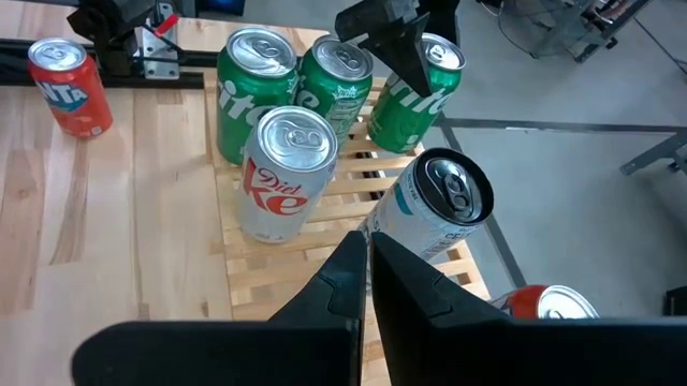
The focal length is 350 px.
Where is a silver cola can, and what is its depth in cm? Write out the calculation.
Pixel: (290, 154)
Edges: (242, 168), (328, 181)
Size in pixels = sqrt((328 - 242)^2 + (181 - 168)^2) = 87 px
Actual size ≈ 6.0 cm
Distance from the camera = focal length * actual size / size in pixels = 350 * 6.0 / 87 = 24.1 cm
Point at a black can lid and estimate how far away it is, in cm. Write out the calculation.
Pixel: (454, 187)
Edges: (421, 154), (485, 218)
Size in pixels = sqrt((485 - 421)^2 + (218 - 154)^2) = 91 px
Actual size ≈ 5.3 cm
Distance from the camera = focal length * actual size / size in pixels = 350 * 5.3 / 91 = 20.4 cm
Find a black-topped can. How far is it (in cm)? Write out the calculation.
Pixel: (435, 205)
Edges: (397, 180), (466, 236)
Size in pixels = sqrt((466 - 397)^2 + (236 - 180)^2) = 89 px
Actual size ≈ 5.2 cm
Distance from the camera = focal length * actual size / size in pixels = 350 * 5.2 / 89 = 20.4 cm
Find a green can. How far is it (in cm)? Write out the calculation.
Pixel: (256, 59)
Edges: (217, 95), (293, 95)
Size in pixels = 293 - 217 = 76 px
Actual size ≈ 6.1 cm
Distance from the camera = focal length * actual size / size in pixels = 350 * 6.1 / 76 = 28.1 cm
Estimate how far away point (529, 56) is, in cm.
286.3
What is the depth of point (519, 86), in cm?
255.4
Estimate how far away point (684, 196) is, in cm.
243.1
